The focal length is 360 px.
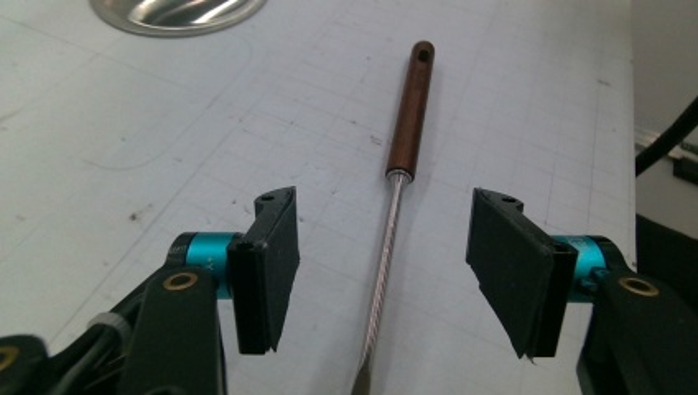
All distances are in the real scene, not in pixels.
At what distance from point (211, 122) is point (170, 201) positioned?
0.199 feet

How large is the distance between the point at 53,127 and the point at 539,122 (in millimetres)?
319

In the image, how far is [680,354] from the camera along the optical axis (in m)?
0.05

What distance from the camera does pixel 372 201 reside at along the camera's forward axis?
0.677 ft

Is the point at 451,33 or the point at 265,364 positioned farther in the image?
the point at 451,33

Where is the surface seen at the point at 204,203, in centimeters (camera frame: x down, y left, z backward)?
(0.3, 8.0, -19.9)

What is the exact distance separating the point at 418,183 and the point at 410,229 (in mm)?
32

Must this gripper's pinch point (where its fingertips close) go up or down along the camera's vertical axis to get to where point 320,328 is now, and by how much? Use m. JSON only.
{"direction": "down", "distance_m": 0.054}

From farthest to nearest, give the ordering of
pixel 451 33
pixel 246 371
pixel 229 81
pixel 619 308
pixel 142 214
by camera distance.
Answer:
1. pixel 451 33
2. pixel 229 81
3. pixel 142 214
4. pixel 246 371
5. pixel 619 308

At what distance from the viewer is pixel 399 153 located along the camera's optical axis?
206 millimetres

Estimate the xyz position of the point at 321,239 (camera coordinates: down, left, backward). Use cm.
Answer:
(2.2, 1.5, -19.2)

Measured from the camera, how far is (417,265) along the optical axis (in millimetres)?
188

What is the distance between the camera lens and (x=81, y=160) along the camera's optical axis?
208 mm

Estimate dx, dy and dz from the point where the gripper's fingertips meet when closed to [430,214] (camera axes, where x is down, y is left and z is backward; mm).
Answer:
(2, -37, -91)

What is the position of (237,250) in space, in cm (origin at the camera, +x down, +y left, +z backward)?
(1.1, 2.3, -7.3)

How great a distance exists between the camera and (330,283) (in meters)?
0.18

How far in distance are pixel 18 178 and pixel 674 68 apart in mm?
1449

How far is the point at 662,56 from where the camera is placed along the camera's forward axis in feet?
3.37

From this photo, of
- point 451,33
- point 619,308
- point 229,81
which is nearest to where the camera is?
point 619,308

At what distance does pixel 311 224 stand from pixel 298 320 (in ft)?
0.17

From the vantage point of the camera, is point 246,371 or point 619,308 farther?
point 246,371

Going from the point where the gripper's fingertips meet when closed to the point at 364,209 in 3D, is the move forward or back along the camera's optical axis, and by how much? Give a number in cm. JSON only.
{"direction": "forward", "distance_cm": 9.0}

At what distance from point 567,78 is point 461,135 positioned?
0.12 m

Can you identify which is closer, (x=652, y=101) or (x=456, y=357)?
(x=456, y=357)

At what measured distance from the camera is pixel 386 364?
0.16 meters

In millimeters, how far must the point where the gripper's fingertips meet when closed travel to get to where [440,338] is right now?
88

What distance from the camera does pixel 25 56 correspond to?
25.1cm
